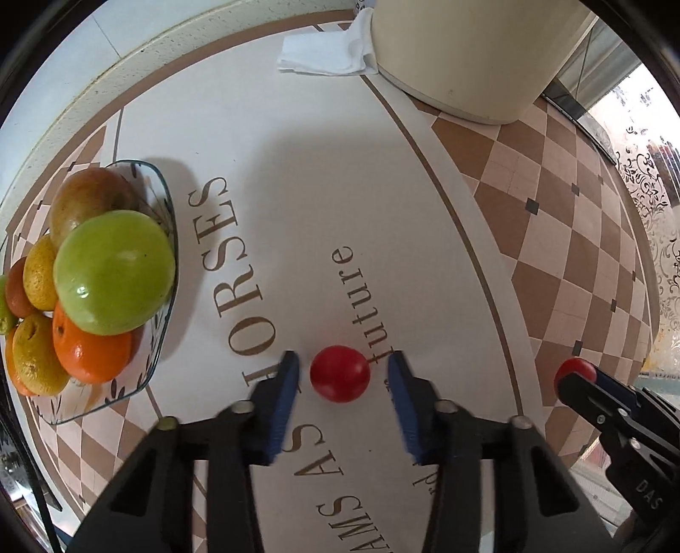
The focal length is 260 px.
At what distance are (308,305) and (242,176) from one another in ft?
0.302

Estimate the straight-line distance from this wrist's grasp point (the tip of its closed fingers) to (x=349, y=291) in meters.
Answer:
0.035

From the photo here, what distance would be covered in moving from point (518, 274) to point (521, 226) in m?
0.037

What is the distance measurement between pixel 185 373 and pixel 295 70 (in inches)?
9.24

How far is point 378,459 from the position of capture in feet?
0.431

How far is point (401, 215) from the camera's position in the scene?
147 millimetres

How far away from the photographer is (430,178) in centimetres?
15.0

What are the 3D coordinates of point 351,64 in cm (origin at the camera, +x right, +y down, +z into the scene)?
(0.8, -17.7, 14.9)

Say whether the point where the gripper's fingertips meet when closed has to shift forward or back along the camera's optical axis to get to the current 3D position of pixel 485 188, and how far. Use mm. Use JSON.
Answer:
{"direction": "forward", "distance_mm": 21}

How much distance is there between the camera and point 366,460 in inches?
5.17

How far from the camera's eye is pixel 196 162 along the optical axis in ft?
0.478

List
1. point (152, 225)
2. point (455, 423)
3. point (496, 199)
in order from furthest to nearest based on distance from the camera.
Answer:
point (496, 199) → point (152, 225) → point (455, 423)

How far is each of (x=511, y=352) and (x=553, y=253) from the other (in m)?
0.086

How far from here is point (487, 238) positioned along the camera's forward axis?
14.8 centimetres

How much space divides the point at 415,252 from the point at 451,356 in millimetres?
64

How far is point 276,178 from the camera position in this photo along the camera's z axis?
0.146m

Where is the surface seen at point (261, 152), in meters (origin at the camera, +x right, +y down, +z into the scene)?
(-0.053, -0.089, 0.148)

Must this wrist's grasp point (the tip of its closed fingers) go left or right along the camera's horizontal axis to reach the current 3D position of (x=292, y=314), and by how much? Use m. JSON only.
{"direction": "left", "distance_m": 0.027}

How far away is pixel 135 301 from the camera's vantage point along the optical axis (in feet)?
0.252

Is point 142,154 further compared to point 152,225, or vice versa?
point 142,154

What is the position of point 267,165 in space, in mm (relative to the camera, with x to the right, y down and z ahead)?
(-47, -78, 147)

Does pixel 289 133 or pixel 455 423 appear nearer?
pixel 455 423

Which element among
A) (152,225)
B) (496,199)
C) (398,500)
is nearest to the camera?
(152,225)

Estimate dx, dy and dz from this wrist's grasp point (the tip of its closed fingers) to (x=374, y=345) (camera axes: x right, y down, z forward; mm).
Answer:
(18, -4, 8)

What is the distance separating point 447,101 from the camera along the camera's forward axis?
14.3 cm

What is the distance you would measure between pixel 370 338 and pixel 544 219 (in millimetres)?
164

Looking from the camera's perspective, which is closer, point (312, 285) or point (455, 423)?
point (455, 423)
